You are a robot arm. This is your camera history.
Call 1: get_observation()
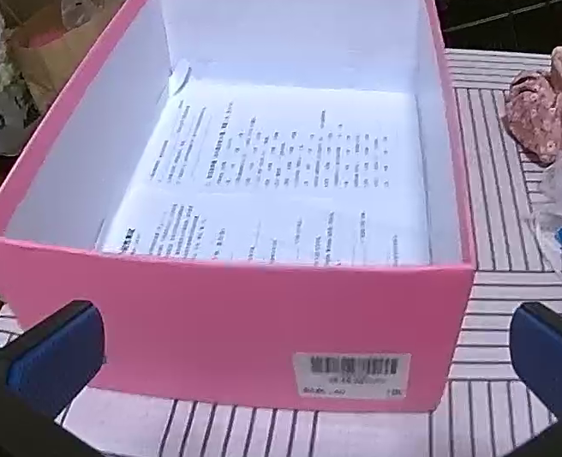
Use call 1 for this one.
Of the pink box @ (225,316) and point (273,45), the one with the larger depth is point (273,45).
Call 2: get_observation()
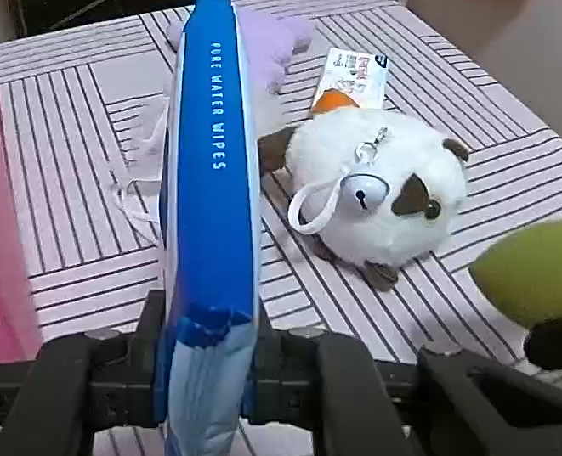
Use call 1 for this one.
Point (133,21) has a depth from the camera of 0.411 m.
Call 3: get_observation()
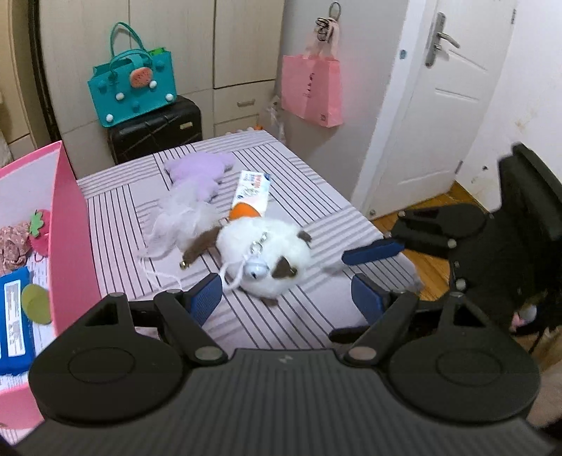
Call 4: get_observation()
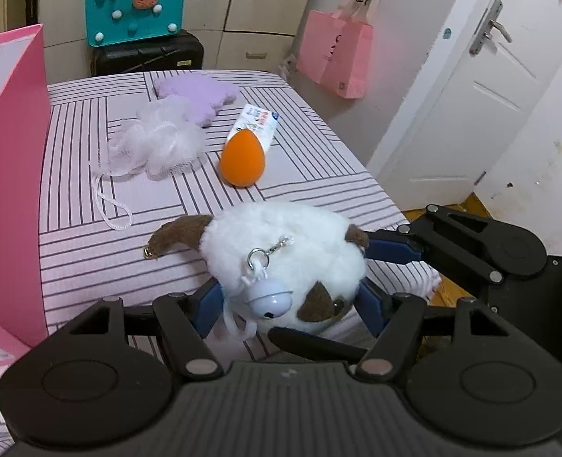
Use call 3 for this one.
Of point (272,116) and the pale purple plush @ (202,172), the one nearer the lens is the pale purple plush @ (202,172).
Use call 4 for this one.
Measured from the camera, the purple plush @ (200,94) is 0.288 m away.
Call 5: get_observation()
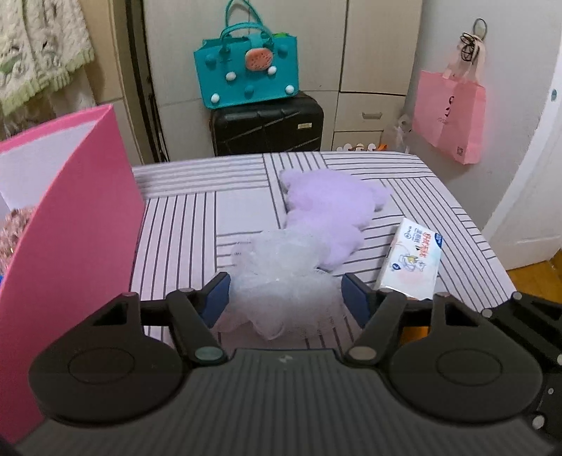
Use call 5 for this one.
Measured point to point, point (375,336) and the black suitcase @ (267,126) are 0.752 m apart.
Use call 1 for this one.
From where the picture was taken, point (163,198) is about 0.419 m away.
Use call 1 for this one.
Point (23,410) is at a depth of 0.083 m.
